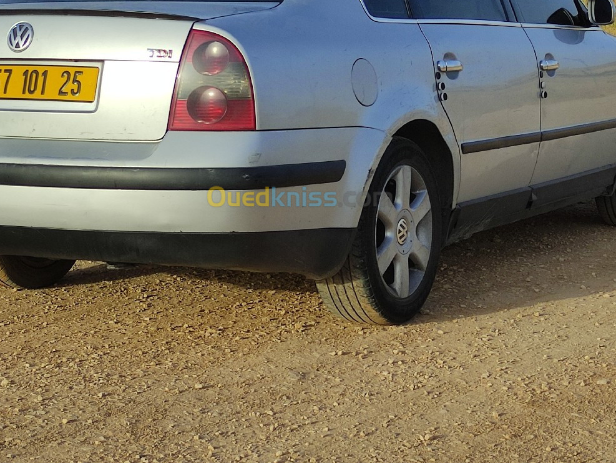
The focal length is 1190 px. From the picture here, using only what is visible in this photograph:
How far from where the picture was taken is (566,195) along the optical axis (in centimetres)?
589

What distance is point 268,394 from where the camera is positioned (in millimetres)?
3887

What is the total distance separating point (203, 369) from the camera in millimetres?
4142

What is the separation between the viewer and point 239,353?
4.34 metres

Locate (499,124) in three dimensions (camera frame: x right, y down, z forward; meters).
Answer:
(0.83, -0.46, 5.12)

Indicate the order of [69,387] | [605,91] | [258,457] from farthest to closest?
[605,91], [69,387], [258,457]

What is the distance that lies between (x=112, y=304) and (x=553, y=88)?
228 cm

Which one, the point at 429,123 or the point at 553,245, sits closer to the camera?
the point at 429,123

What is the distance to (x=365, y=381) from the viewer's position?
159 inches

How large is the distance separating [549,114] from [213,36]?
2217 millimetres

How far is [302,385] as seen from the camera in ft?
13.1

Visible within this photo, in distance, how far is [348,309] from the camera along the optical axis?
180 inches

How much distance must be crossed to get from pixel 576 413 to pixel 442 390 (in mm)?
446

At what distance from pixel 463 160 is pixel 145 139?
154cm

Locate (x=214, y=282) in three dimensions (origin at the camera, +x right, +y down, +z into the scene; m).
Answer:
(-0.42, 0.23, 5.35)

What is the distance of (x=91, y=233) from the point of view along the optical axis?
398 cm

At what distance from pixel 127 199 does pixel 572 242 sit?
10.6 ft

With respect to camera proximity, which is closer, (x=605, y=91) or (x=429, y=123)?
(x=429, y=123)

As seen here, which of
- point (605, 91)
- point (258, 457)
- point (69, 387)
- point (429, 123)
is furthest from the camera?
point (605, 91)

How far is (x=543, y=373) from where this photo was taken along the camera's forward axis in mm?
4138

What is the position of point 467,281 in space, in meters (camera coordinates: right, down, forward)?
(0.74, 0.23, 5.49)

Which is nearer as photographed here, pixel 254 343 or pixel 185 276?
pixel 254 343

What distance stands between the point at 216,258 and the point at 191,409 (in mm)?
533
